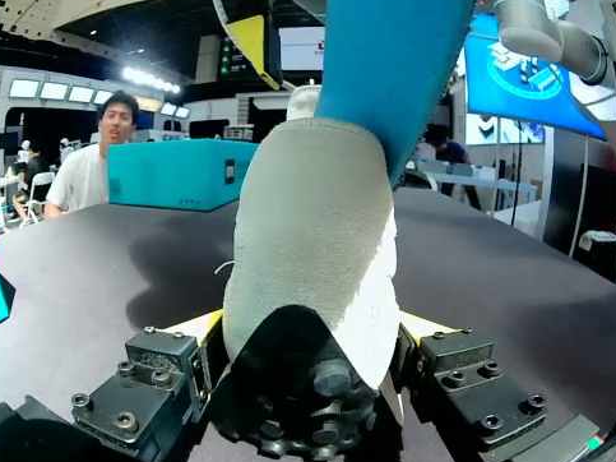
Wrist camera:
[request] Distance of the shoe located at [314, 230] from the lens in inches? Leave out the unit.
[reply] 2.6
[request] Distance of the spot at pixel [79, 216] from the lens in inches? Leave out the unit.
[reply] 15.8
[request] Distance of the spot at pixel [177, 63] from the lens in inches? Leave out the unit.
[reply] 191.1
